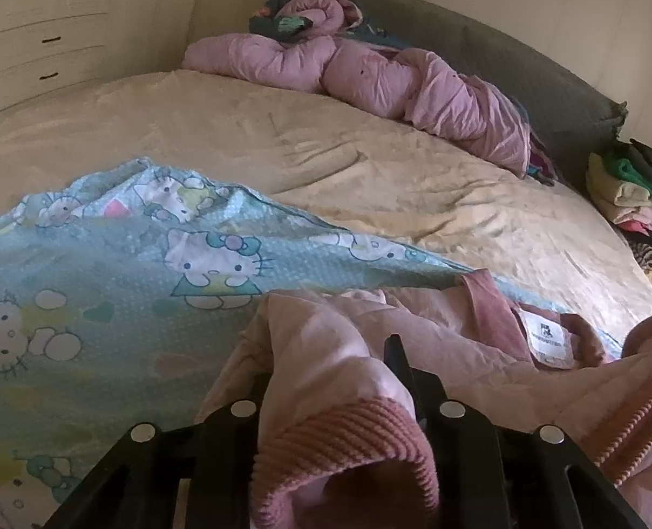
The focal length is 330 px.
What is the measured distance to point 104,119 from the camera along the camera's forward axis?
537mm

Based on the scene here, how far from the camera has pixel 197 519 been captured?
45 mm

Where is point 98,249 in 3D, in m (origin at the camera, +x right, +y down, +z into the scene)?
(-0.226, -0.015, 0.273)

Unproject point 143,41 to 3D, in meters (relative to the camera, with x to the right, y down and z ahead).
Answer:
(-1.223, -1.462, 1.577)

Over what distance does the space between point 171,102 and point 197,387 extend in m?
0.748

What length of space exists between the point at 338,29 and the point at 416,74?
1.373ft

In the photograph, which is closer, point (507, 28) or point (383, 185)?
point (383, 185)

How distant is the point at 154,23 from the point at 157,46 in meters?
0.180

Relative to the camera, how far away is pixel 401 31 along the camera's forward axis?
1393mm

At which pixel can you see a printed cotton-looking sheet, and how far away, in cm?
[76, 290], 23.2 cm

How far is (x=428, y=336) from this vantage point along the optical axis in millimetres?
199

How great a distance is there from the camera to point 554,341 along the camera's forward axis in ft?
0.985

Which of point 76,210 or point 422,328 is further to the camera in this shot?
point 76,210

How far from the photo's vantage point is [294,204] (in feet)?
1.416

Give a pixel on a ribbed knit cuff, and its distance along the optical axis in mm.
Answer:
(346, 441), 60 mm

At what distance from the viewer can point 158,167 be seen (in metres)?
0.383

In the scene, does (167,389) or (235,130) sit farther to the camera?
(235,130)

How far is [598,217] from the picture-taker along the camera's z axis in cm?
106.9

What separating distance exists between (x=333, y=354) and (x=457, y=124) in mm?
1115
